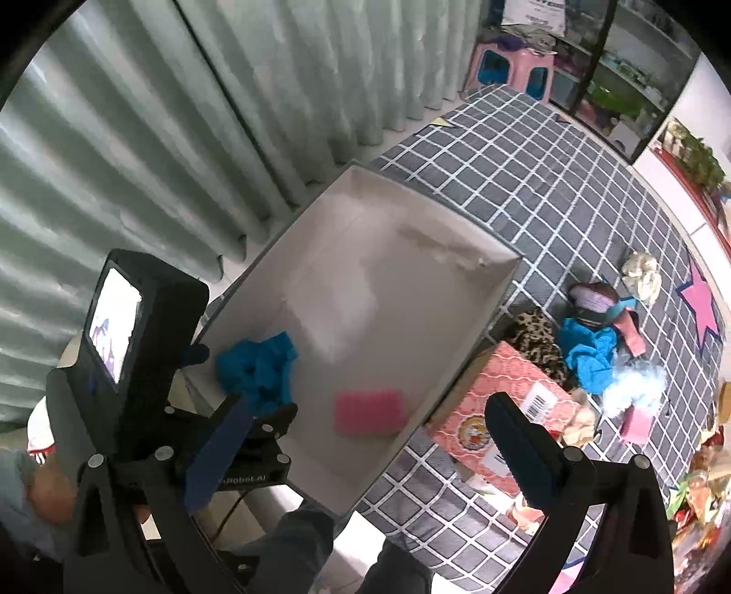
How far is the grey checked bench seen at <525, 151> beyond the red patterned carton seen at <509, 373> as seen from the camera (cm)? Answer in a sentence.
The depth offset of the grey checked bench seen at <525, 151> relative to the red patterned carton seen at <509, 373> is 21.2 centimeters.

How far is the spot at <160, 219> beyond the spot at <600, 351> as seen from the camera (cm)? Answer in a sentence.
The depth offset of the spot at <160, 219> relative to the spot at <600, 351> is 38.9 centimeters.

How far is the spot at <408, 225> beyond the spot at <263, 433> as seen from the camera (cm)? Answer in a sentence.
The depth offset of the spot at <408, 225> relative to the spot at <263, 433> is 15.6 centimeters.

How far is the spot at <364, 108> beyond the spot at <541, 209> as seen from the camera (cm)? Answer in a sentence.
The depth offset of the spot at <364, 108> relative to the spot at <541, 209> is 52.4 centimeters.

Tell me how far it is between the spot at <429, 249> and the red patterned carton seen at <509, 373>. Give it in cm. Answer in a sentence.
Measured in 3D, the distance from the spot at <429, 249> to the red patterned carton seen at <509, 373> is 19.3 centimeters.

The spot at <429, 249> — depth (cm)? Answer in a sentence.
The spot at <429, 249> sits 31.2 centimeters from the camera.

